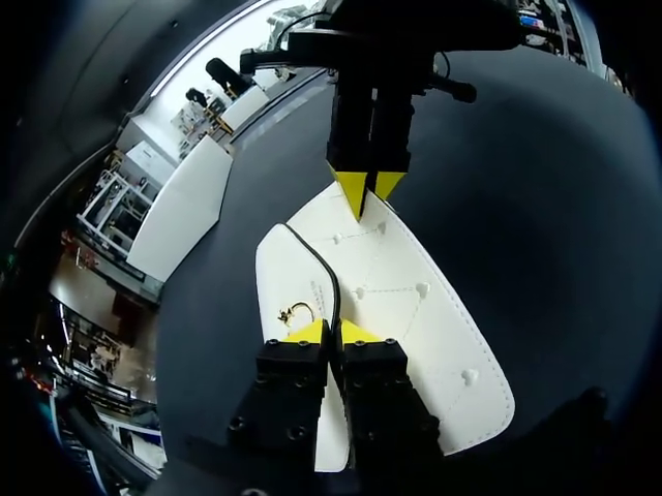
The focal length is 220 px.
The distance between the lens and the bag at (414, 311) is 10.5 cm.
The point at (243, 353) is at a depth of 22.1 cm.
From the camera's viewpoint, the farther of the point at (205, 359) and the point at (246, 167) is the point at (246, 167).
The point at (417, 380) and the point at (172, 332) differ in depth, and the closer of them is the point at (417, 380).
The point at (358, 318) is at a depth of 12.7 cm.
Measured point to point, the bag at (414, 311) and the point at (172, 332) are 48.1 cm apart.
